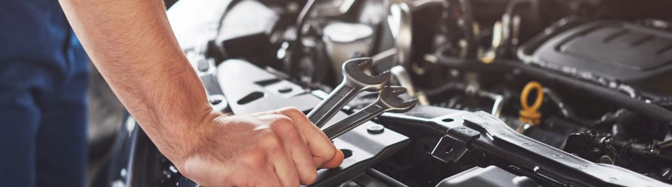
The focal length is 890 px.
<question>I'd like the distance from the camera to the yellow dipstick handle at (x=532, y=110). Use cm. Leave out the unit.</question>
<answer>107.6</answer>
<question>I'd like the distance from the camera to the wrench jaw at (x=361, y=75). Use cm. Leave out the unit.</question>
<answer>89.9</answer>
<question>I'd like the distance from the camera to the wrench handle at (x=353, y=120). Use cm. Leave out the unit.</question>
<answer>83.6</answer>
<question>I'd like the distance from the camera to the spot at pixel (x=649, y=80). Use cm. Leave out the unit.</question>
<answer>99.4</answer>
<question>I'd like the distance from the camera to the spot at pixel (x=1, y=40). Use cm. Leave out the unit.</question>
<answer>106.2</answer>
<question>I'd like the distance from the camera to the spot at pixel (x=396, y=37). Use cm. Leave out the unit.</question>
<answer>118.3</answer>
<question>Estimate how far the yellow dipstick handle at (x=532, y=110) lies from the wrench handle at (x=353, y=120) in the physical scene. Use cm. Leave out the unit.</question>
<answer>32.6</answer>
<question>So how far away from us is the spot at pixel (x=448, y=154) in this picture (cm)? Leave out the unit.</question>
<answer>80.4</answer>
